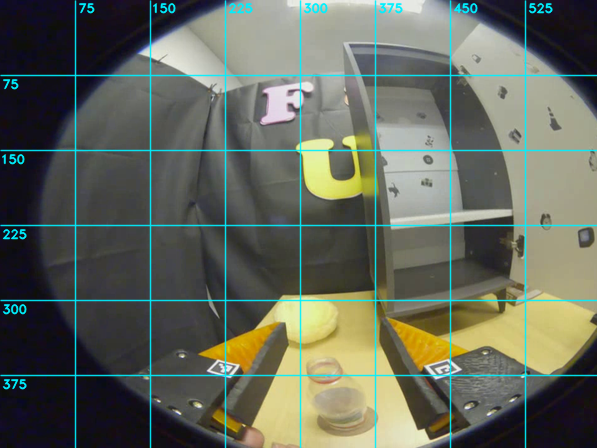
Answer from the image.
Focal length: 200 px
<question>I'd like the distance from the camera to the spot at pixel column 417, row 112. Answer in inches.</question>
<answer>Its depth is about 22.6 inches.</answer>
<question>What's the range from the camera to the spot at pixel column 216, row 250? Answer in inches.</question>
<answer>It's about 34.3 inches away.</answer>
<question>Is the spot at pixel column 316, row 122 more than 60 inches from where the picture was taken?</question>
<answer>No.</answer>
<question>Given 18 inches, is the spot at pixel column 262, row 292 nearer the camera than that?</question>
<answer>No.</answer>
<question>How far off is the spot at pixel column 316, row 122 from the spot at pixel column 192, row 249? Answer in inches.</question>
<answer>Approximately 34.6 inches.</answer>
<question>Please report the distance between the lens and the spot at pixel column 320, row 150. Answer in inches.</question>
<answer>32.5 inches from the camera.</answer>
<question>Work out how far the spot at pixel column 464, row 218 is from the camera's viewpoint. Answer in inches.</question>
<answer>Looks like 12.6 inches.</answer>
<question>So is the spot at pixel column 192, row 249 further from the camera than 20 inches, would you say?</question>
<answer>Yes.</answer>
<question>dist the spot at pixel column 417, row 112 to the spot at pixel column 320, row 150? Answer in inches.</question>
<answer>I'd say 18.4 inches.</answer>
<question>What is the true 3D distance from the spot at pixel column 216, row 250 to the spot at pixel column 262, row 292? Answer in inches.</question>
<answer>Best guess: 12.2 inches.</answer>
